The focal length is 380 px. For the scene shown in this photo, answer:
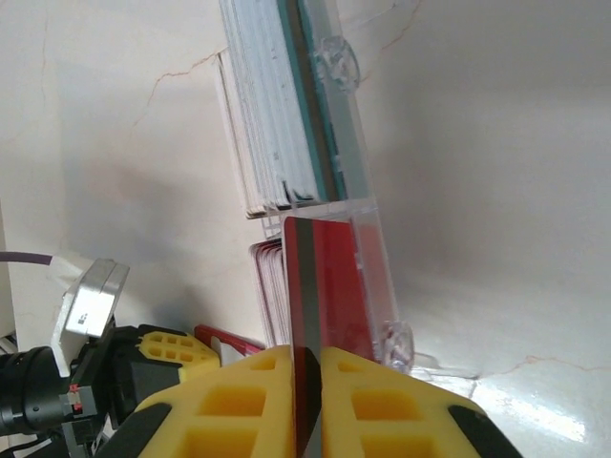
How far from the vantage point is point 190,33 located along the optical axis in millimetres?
276

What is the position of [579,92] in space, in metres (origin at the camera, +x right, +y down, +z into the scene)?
(0.113, -0.056, 0.152)

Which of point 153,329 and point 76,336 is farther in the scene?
point 153,329

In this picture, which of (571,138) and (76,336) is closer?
(571,138)

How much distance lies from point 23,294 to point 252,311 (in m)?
0.483

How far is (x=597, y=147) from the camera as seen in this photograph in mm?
152

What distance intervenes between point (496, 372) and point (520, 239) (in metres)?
0.069

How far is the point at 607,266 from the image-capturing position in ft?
0.510

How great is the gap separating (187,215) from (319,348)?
0.245m

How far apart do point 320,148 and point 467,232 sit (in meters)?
0.097

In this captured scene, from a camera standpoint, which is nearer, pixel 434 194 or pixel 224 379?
pixel 224 379

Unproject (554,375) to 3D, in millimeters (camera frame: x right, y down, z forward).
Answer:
(116, 68, 173)

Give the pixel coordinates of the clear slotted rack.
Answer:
[349, 143]

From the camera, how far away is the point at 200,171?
0.292 metres

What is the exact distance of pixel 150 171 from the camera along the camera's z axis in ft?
1.083

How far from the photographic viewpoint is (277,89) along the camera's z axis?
0.136m

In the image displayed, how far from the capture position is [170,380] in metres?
0.276

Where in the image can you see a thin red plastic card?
(323, 286)

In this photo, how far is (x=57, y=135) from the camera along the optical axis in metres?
0.423
